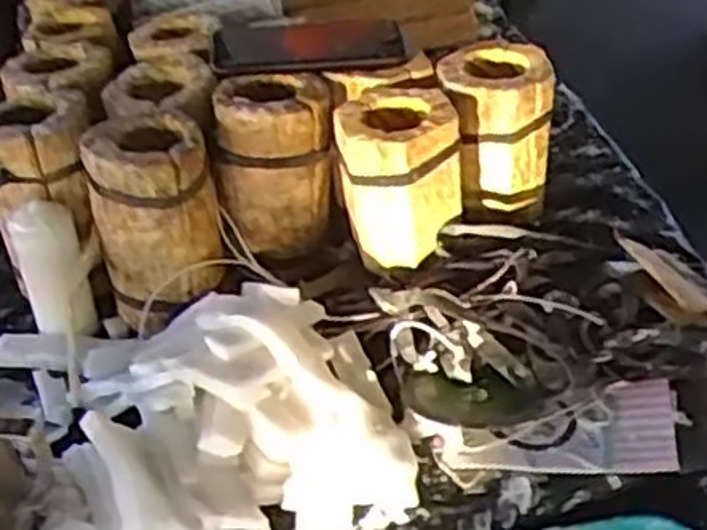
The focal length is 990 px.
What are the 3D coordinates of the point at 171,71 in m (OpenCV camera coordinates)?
(-0.150, -0.160, 0.824)

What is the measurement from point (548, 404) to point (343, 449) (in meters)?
0.143

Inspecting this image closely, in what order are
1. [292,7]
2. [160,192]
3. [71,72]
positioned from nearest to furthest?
[160,192] → [71,72] → [292,7]

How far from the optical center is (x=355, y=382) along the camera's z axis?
0.667m

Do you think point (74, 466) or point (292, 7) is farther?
point (292, 7)

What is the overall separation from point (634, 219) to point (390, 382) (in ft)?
0.949

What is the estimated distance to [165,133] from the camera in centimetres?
73.1

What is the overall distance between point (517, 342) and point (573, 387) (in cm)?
4.9

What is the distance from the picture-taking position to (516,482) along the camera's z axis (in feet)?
2.023

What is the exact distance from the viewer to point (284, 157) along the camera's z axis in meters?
0.746

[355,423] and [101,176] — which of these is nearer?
[355,423]

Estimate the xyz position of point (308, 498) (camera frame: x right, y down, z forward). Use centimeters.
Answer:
(-2.7, 14.2, 60.5)

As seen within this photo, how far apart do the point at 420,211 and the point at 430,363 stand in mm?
117

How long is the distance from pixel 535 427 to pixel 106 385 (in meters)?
0.297

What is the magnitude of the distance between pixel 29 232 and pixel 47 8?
308 mm

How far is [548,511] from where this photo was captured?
0.620 m

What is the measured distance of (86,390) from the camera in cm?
70.7

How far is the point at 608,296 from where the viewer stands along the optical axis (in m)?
0.697

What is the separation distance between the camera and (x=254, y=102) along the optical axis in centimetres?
73.0

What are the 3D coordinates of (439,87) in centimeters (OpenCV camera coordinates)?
(6.5, -13.4, 74.5)

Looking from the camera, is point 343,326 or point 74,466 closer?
point 74,466

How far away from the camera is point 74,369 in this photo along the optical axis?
2.448 feet

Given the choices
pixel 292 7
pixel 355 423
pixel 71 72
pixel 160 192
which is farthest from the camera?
pixel 292 7
